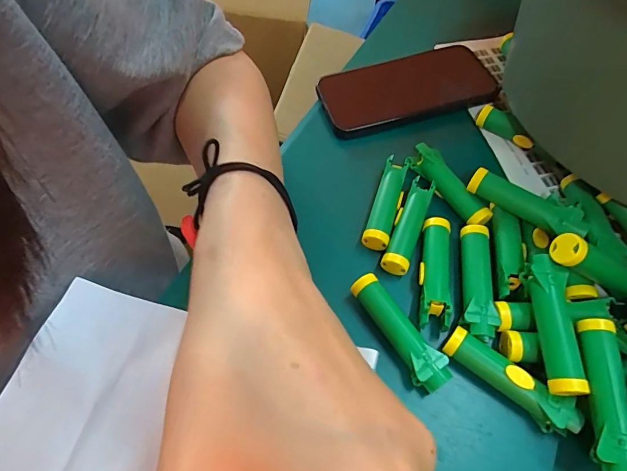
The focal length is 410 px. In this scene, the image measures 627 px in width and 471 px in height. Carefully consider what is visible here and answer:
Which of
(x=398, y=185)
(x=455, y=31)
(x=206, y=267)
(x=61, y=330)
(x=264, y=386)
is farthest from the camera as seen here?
(x=455, y=31)

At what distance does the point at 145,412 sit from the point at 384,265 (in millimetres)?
179

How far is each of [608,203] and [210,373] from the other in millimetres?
302

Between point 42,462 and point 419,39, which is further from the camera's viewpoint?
point 419,39

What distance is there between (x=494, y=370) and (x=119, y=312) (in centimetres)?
24.9

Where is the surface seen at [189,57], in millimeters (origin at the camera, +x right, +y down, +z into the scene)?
(-74, -105, 238)

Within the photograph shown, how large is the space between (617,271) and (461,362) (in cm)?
11.3

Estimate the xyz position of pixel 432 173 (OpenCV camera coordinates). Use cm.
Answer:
(9.6, -5.0, 32.5)

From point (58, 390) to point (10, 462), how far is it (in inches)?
1.63

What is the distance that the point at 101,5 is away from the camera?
200mm

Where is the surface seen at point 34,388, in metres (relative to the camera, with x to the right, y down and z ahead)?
(-0.173, 0.095, 0.253)

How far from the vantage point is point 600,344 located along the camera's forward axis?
9.00 inches

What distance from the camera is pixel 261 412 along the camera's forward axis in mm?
105

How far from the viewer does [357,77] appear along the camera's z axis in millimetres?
391

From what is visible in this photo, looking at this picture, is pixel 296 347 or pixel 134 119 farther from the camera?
pixel 134 119

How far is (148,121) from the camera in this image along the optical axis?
266 mm

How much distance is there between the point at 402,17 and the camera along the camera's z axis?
1.556 feet

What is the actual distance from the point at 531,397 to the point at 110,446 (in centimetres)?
24.6

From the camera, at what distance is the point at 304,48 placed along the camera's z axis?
803mm

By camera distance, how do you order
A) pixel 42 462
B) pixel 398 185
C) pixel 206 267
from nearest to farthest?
pixel 206 267, pixel 42 462, pixel 398 185

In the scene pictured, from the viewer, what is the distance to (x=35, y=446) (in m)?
0.238

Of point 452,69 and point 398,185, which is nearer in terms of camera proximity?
point 398,185

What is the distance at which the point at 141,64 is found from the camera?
8.80 inches
